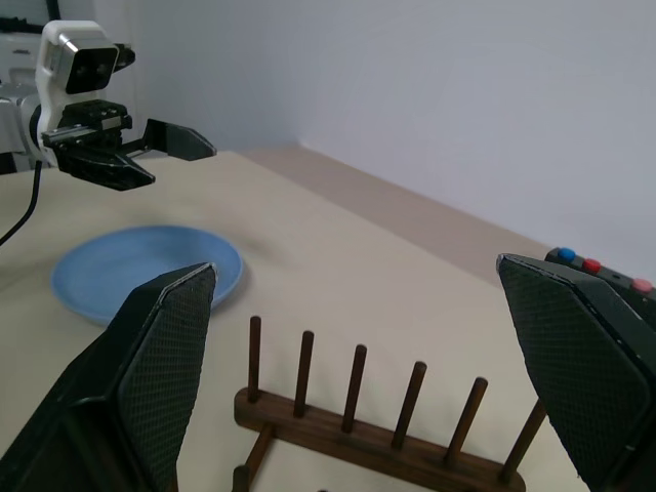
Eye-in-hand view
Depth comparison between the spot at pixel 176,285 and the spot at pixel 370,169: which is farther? the spot at pixel 370,169
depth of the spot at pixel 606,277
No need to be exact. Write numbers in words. five hundred twenty-four millimetres
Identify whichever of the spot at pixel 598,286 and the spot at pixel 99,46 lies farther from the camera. the spot at pixel 99,46
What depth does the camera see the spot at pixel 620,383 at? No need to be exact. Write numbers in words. sixty-two millimetres
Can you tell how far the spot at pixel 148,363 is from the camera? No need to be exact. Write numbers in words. sixty-four millimetres
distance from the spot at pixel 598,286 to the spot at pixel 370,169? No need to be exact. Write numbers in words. eight hundred forty-eight millimetres
